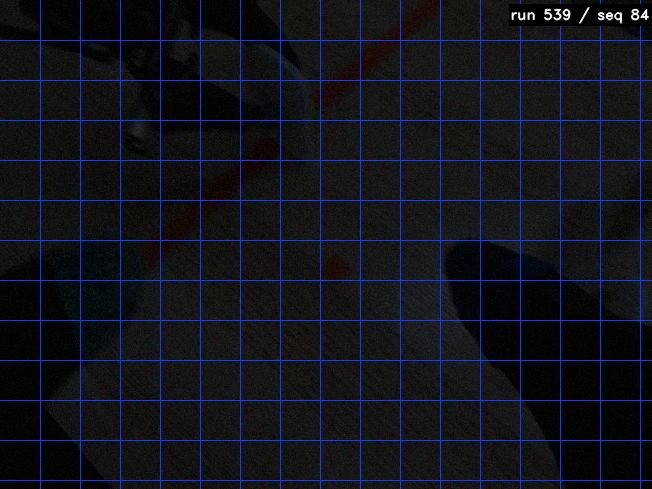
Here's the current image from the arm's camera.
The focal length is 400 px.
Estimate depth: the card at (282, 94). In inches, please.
Approximately 11.4 inches
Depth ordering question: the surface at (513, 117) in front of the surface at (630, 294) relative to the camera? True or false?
False
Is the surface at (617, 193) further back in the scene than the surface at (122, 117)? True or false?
False
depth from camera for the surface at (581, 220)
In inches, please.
Approximately 12.9 inches
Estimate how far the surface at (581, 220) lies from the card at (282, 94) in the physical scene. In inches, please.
Approximately 10.3 inches
